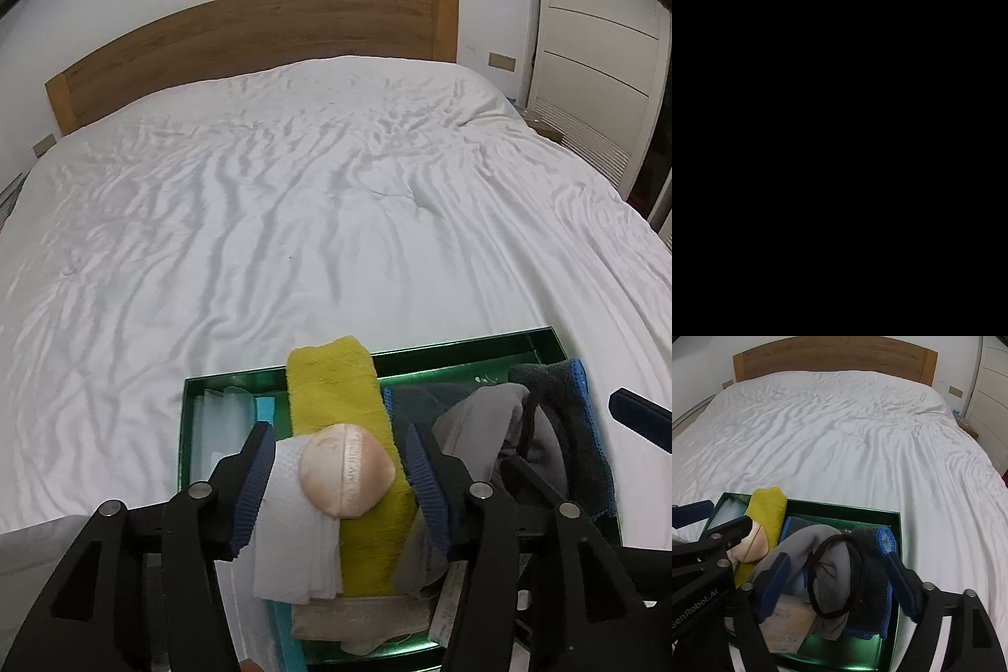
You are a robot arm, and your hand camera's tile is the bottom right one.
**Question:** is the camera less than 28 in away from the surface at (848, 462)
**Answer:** Yes

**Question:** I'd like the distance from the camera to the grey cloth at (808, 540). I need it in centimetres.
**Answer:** Around 13.8 cm

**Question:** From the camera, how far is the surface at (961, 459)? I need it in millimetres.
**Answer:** Around 344 mm

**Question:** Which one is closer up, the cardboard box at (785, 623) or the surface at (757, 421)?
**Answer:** The cardboard box at (785, 623)

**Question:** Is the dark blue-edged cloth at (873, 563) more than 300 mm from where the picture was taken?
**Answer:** No

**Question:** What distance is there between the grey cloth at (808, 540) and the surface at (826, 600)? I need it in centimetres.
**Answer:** Around 5.8 cm

